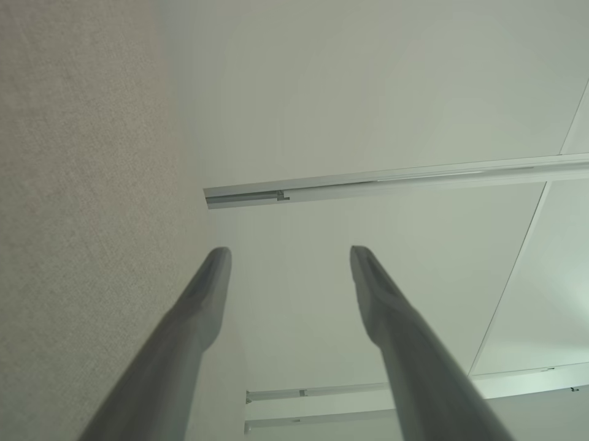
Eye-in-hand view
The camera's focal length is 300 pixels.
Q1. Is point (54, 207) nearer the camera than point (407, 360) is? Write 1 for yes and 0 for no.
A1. 0

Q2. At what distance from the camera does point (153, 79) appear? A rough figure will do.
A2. It's 334 mm away.

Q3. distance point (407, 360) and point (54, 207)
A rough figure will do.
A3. Straight line: 203 mm.

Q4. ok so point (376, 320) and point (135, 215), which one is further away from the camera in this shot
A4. It's point (135, 215).

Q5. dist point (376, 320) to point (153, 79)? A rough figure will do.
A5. The distance is about 359 mm.

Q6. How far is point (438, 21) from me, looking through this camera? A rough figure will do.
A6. It's about 644 mm away.

